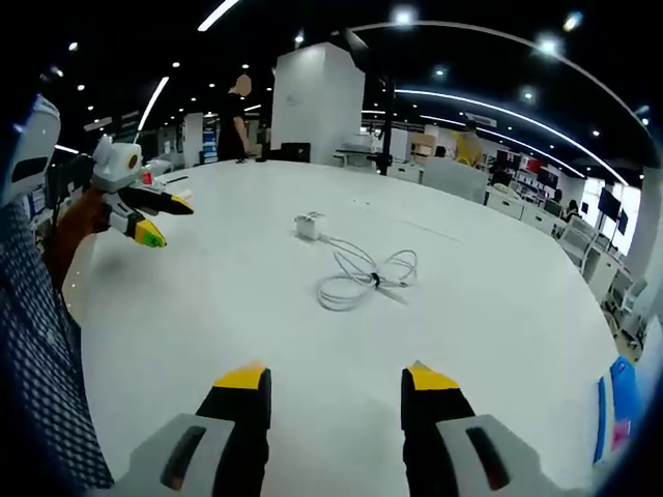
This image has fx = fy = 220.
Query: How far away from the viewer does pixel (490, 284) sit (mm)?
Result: ~269 mm
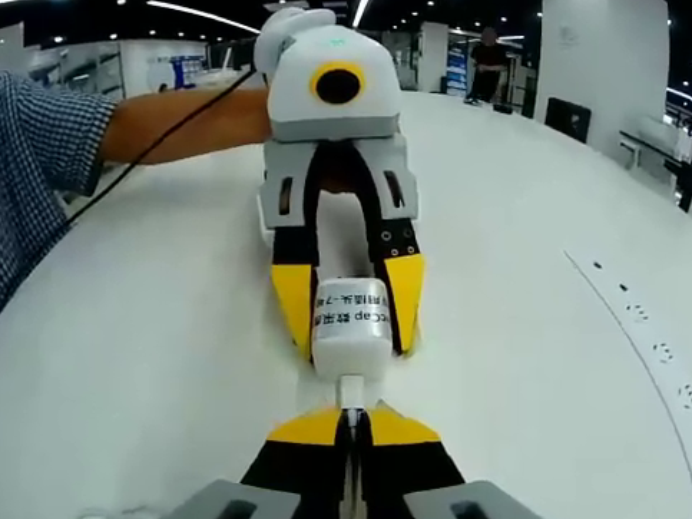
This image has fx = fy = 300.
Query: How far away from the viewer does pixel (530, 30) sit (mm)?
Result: ~2260 mm
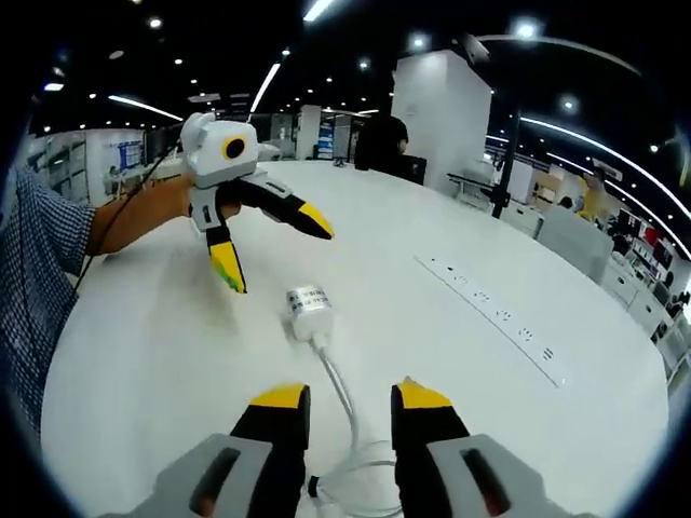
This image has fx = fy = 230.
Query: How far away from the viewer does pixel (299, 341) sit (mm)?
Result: ~201 mm
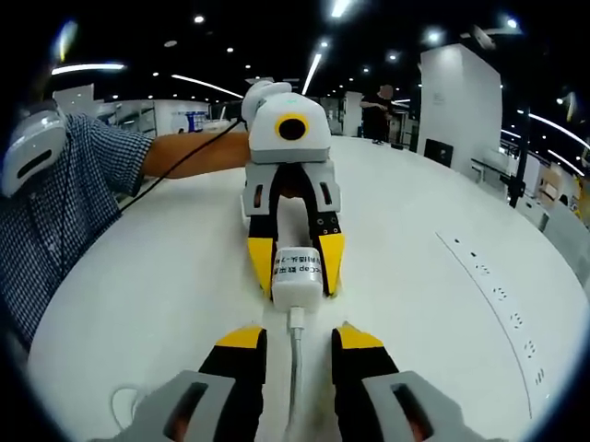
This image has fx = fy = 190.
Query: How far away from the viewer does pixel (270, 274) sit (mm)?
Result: ~148 mm
